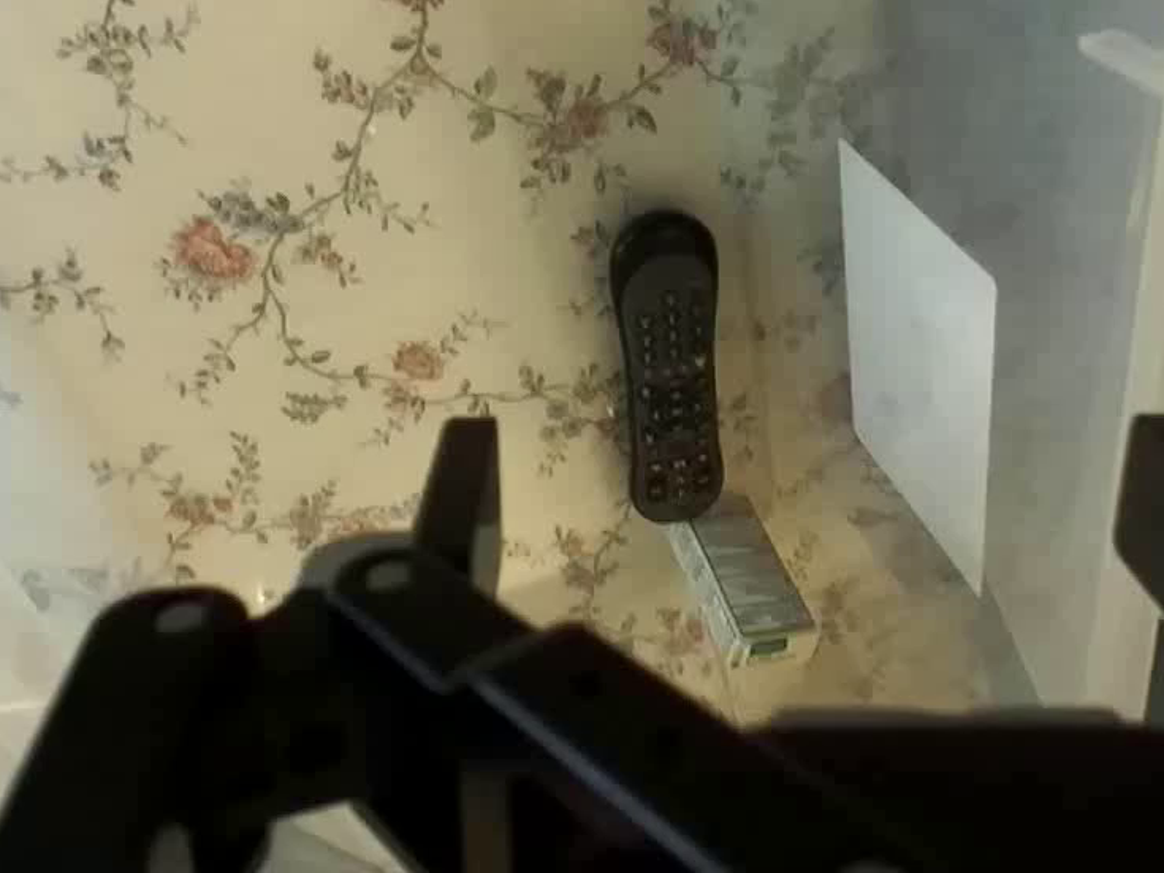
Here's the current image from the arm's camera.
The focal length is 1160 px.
1. The black remote at (661,260) — how wide is it in reality, in centimeters?
4.4 cm
2. Estimate the camera's range to the black remote at (661,260). In centimeters, please.
52.7 cm
